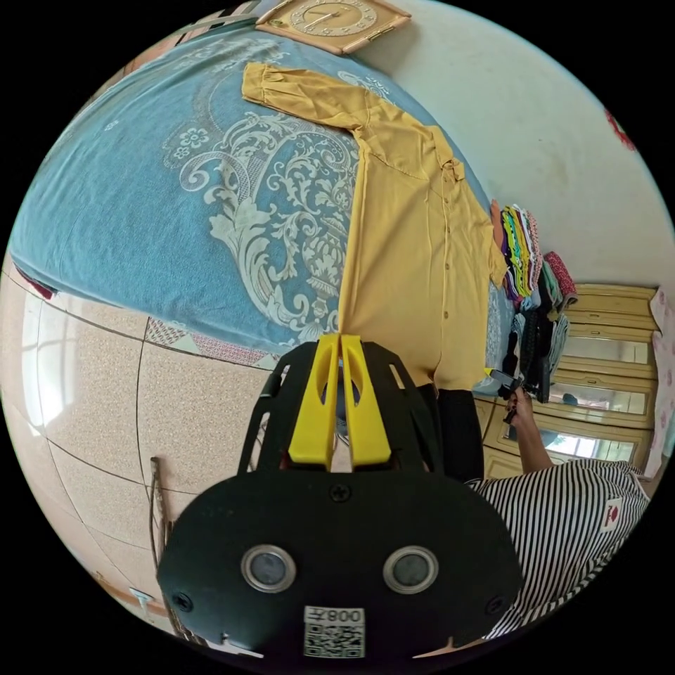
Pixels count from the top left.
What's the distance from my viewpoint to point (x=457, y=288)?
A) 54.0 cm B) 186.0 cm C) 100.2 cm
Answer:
A) 54.0 cm
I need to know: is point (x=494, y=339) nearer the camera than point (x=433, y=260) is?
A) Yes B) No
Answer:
B) No
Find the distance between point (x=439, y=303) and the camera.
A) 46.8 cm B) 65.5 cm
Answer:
A) 46.8 cm
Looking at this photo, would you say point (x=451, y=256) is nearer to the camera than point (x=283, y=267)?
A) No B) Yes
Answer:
A) No
